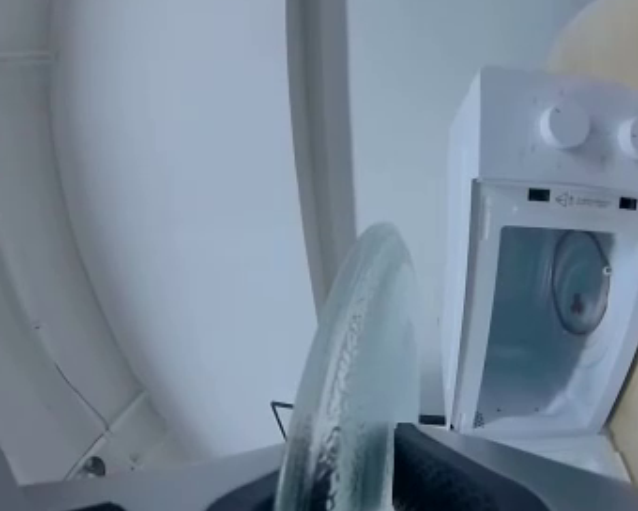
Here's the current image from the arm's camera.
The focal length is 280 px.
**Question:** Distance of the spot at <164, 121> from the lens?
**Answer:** ~43.9 in.

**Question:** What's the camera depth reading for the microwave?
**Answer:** ~14.1 in.

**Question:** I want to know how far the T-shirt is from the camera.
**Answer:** Not in view.

